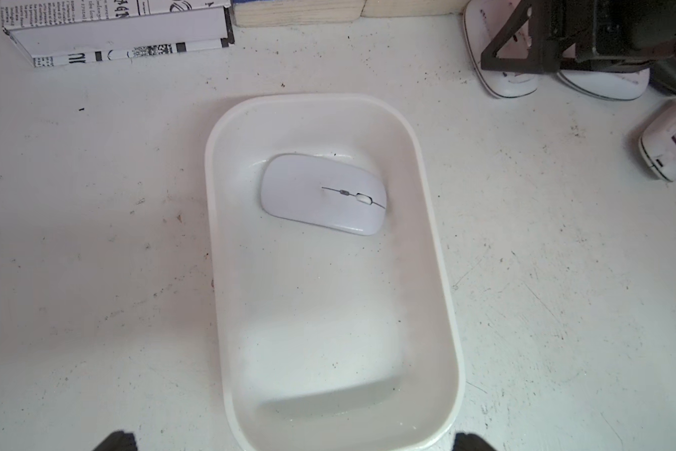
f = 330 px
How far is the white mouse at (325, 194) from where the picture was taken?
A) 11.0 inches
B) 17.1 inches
A) 11.0 inches
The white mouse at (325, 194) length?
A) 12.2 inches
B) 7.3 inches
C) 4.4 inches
C) 4.4 inches
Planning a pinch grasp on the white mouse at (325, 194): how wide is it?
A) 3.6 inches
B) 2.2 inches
B) 2.2 inches
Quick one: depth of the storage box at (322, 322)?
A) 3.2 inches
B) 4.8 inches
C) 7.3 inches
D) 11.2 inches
D) 11.2 inches
